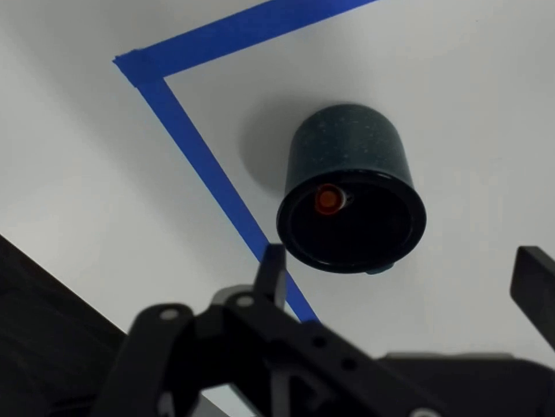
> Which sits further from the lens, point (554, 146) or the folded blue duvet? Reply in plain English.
I can't find the folded blue duvet in this picture.
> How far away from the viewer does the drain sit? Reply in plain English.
I don't see a drain.
